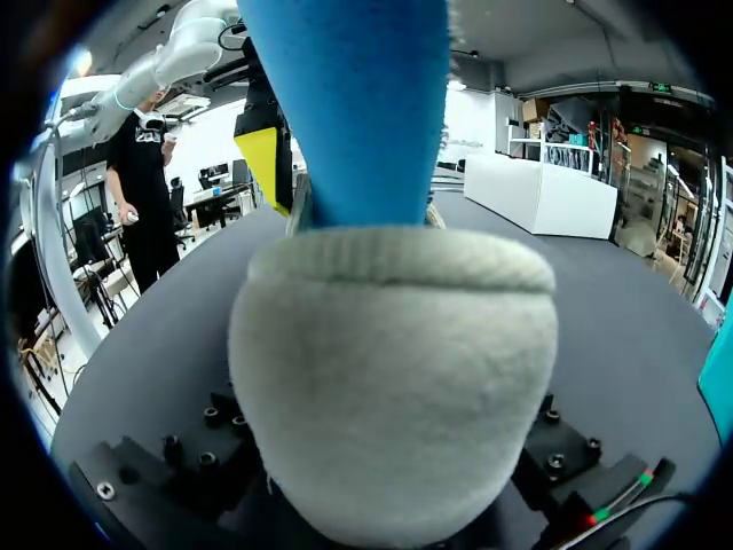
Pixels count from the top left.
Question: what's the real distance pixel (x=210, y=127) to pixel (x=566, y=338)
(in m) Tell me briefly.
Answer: The direct distance between pixel (x=210, y=127) and pixel (x=566, y=338) works out to 5.90 m.

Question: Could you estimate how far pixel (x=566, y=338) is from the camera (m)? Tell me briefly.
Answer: The depth of pixel (x=566, y=338) is 0.16 m.

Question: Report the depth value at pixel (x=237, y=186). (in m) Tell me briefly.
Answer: The camera is separated from pixel (x=237, y=186) by 1.74 m.

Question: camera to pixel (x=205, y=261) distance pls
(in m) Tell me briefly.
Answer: The distance between the lens and pixel (x=205, y=261) is 0.32 m.

